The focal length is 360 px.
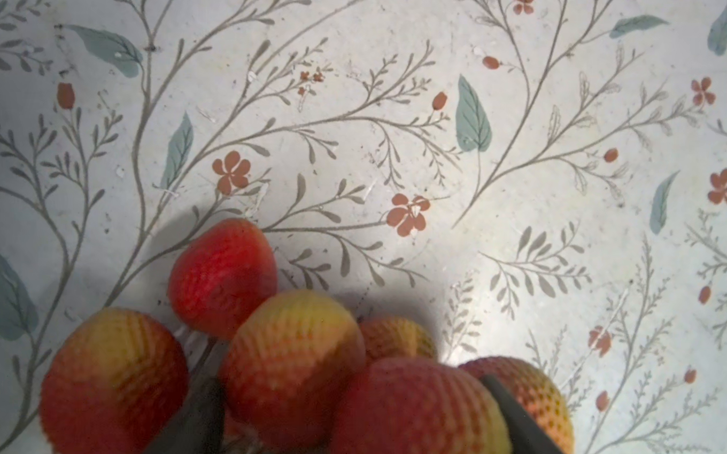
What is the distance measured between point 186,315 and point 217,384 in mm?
36

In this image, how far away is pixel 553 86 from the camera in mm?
169

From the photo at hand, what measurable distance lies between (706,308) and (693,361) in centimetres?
2.4

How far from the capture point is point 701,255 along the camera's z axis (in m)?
0.184

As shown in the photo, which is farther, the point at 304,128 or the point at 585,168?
the point at 585,168

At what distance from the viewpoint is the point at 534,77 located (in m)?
0.167

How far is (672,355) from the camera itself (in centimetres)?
18.2

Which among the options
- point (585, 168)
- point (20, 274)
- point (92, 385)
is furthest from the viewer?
point (585, 168)

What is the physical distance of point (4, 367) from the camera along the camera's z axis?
0.130 meters

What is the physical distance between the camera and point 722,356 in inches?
7.37

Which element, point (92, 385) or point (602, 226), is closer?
point (92, 385)

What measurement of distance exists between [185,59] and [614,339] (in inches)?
8.73

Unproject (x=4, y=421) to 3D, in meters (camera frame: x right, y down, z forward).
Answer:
(-0.130, 0.065, 0.131)

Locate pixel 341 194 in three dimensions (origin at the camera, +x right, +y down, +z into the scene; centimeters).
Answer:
(-1.0, -1.4, 15.1)

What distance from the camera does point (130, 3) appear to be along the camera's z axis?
0.134m

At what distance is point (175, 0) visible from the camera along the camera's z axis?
13.7 cm

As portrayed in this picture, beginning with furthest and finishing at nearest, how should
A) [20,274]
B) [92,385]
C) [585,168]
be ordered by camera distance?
[585,168]
[20,274]
[92,385]

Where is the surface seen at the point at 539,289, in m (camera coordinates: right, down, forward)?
(0.078, 0.025, 0.169)

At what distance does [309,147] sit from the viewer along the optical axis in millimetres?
149

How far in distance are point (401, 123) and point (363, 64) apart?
0.029 metres

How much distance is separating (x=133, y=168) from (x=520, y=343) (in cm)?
17.7

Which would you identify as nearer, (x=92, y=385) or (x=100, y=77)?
(x=92, y=385)

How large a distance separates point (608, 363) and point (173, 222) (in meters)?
0.199
